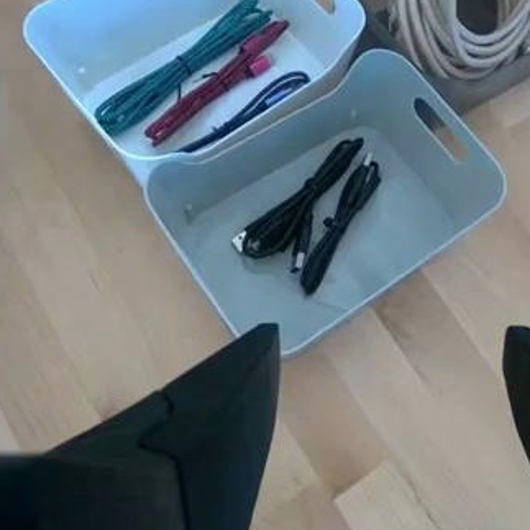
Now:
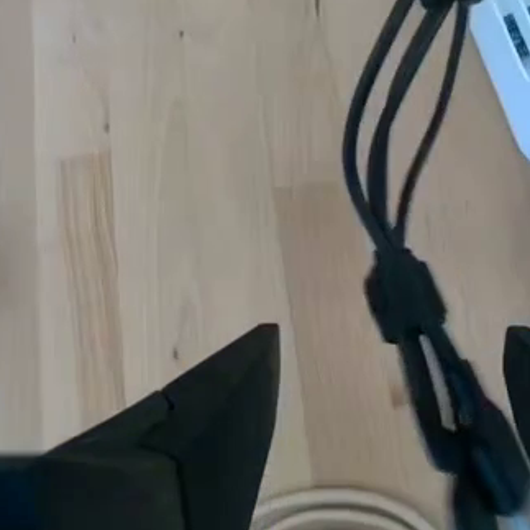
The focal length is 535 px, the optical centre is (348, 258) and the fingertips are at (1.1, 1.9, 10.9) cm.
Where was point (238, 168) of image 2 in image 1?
out of view
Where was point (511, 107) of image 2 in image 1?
[125, 167]
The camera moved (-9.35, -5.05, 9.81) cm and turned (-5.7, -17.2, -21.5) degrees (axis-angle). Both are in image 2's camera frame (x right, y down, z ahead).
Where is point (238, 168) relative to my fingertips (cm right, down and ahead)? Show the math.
Same point in image 1: out of view, so can't triangulate
Depth by eye ~ 31.3 cm
Right of the camera = (x - centre x) * depth / focal length = (238 - 348) * 31.3 / 535 = -6.4 cm
Down from the camera = (y - centre y) * depth / focal length = (168 - 258) * 31.3 / 535 = -5.3 cm
From the fingertips = (right, down, depth) - fingertips = (-6.4, -5.3, 31.3) - (1.1, 1.9, 10.9) = (-7.5, -7.2, 20.4) cm
Between the fingers? no
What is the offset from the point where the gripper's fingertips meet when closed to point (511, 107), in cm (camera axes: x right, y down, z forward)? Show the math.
Same point in image 1: (125, 167)
Lens distortion: small
Without the rotation = (125, 167) rotated by (5.7, 17.2, 21.5) degrees = (346, 75)
Disparity in x = 346 - 511 = -165 px
Pixels from centre = 346 - 348 = -2 px
Depth = (focal length * move right - pixels from centre * move ahead) / disparity = (535 * (-9.35) - (-2) * 9.81) / (-165) = (-5002.25 - (-19.62)) / (-165) = -4982.63 / (-165) = 30.2 cm
Right of the camera = (x - centre x) * depth / focal length = (511 - 348) * 30.2 / 535 = 9.2 cm
Down from the camera = (y - centre y) * depth / focal length = (107 - 258) * 30.2 / 535 = -8.5 cm
From the fingertips = (right, down, depth) - fingertips = (9.2, -8.5, 30.2) - (1.1, 1.9, 10.9) = (8.1, -10.4, 19.3) cm
Between the fingers? no
